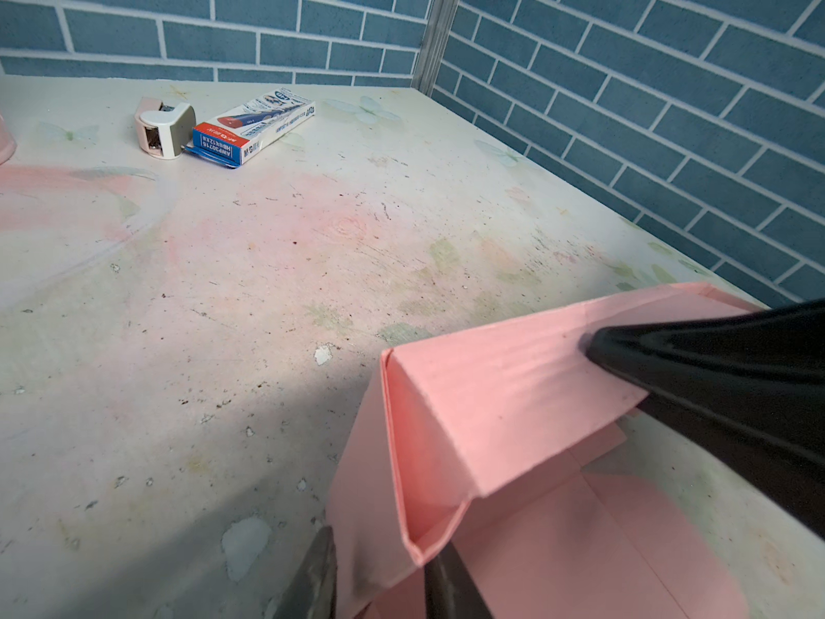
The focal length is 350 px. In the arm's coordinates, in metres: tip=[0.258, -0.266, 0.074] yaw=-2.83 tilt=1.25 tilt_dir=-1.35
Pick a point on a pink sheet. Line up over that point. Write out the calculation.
Pink sheet: pixel (489, 409)
Going straight down, the gripper lands at: (374, 540)
Error right in the picture: about 0.018 m
Error up in the picture: about 0.017 m
Picture right, in the arm's axes = (cos(yaw), sin(yaw)) = (cos(-2.83), sin(-2.83)) = (-0.952, -0.307)
Picture up, in the arm's axes = (-sin(yaw), cos(yaw)) = (0.307, -0.952)
Move = error right * picture right + error up * picture up = 0.018 * (-0.952, -0.307) + 0.017 * (0.307, -0.952) = (-0.012, -0.022) m
Target = tip + move = (0.258, -0.266) + (-0.012, -0.022) = (0.246, -0.288) m
Distance to move = sqrt((-0.012)^2 + (-0.022)^2) = 0.025 m
Lined up before moving (within 0.02 m)? 0.025 >= 0.02, so no
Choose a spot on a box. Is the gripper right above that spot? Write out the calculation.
Box: pixel (231, 136)
Going straight down, the gripper lands at: (374, 540)
Error right in the picture: about -0.128 m
Error up in the picture: about 0.328 m
Picture right, in the arm's axes = (cos(yaw), sin(yaw)) = (cos(-2.83), sin(-2.83)) = (-0.952, -0.307)
Picture up, in the arm's axes = (-sin(yaw), cos(yaw)) = (0.307, -0.952)
Move = error right * picture right + error up * picture up = -0.128 * (-0.952, -0.307) + 0.328 * (0.307, -0.952) = (0.223, -0.273) m
Target = tip + move = (0.258, -0.266) + (0.223, -0.273) = (0.481, -0.539) m
Distance to move = sqrt(0.223^2 + (-0.273)^2) = 0.353 m
Lined up (within 0.02 m)? 0.353 >= 0.02, so no
